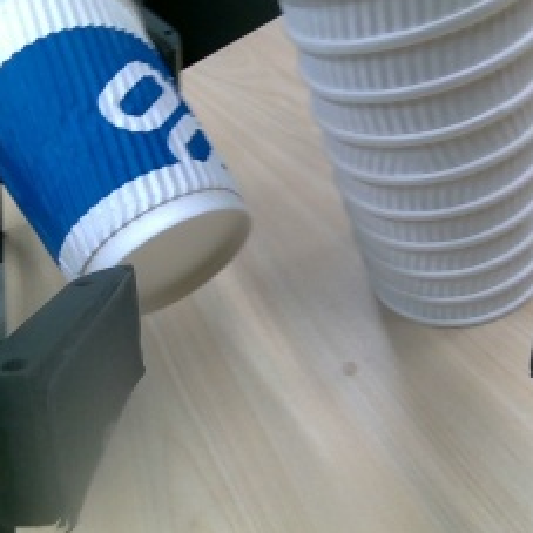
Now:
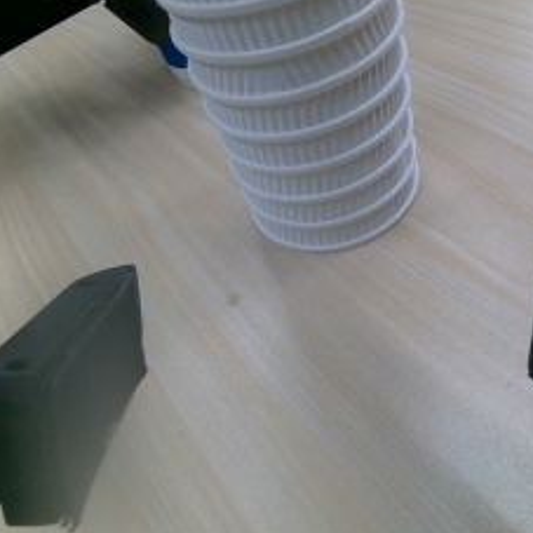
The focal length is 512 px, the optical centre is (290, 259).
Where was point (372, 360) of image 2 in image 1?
[501, 454]
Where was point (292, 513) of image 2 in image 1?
out of view
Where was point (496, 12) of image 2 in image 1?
out of view
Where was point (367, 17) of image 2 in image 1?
[521, 103]
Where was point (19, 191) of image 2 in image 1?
hidden
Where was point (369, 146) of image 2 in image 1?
[508, 227]
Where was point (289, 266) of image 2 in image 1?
[408, 338]
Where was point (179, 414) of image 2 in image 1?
[292, 487]
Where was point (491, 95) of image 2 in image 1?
out of view
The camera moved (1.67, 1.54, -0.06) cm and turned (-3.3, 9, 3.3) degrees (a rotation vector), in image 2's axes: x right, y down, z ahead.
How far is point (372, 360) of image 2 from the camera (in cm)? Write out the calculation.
Same point in image 1: (501, 454)
Lens distortion: small
Without the rotation = (501, 454) rotated by (3.3, -9, -3.3) degrees = (418, 403)
Parallax in x = 418 - 372 = 46 px
Pixels from centre = 418 - 290 = 128 px
Depth = (focal length × move right - pixels from centre × move ahead) / parallax = (512 × 1.67 - 128 × (-0.06)) / 46 = (855.04 - (-7.68)) / 46 = 862.72 / 46 = 18.8 cm
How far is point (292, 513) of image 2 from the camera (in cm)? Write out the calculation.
Same point in image 1: out of view, so can't triangulate
Estimated depth ≈ 15.4 cm
